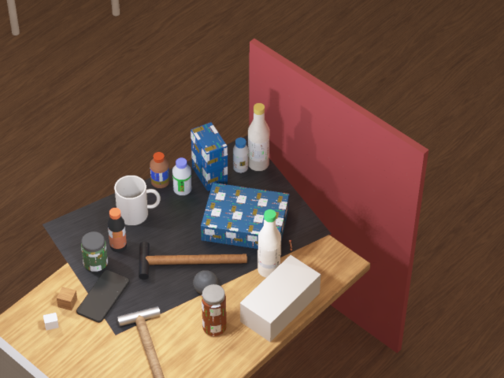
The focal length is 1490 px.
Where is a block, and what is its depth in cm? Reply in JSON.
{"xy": [67, 298], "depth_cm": 390.0}
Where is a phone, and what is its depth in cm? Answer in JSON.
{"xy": [102, 296], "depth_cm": 394.4}
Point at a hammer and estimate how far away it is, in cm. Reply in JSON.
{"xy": [145, 335], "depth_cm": 384.0}
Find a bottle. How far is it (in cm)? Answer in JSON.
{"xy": [116, 231], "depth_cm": 398.6}
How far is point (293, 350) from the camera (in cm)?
457.0
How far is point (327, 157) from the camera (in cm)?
421.9
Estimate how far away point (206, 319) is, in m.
3.82
